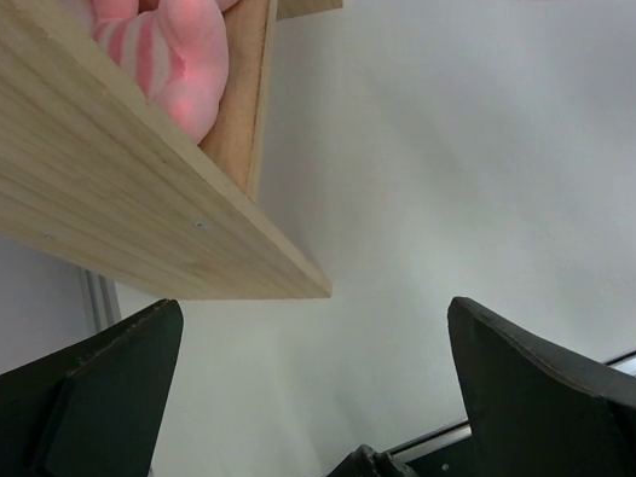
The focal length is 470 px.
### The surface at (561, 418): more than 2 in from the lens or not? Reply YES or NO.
YES

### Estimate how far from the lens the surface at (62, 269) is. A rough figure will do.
About 24 in

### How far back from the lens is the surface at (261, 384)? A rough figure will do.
About 19 in

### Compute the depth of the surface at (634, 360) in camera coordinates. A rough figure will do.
About 16 in

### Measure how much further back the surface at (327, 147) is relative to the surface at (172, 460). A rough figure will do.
About 3 in

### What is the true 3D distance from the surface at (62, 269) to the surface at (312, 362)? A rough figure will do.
About 14 in

